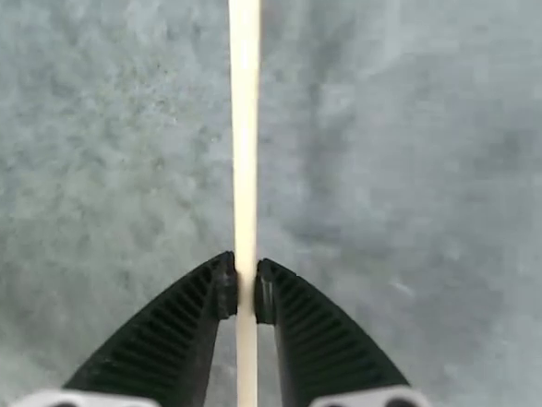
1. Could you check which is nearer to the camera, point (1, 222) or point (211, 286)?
point (211, 286)
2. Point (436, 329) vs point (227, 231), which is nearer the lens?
point (227, 231)
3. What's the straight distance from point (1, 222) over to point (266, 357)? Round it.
approximately 14 centimetres
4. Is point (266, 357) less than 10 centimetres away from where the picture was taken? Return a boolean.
false
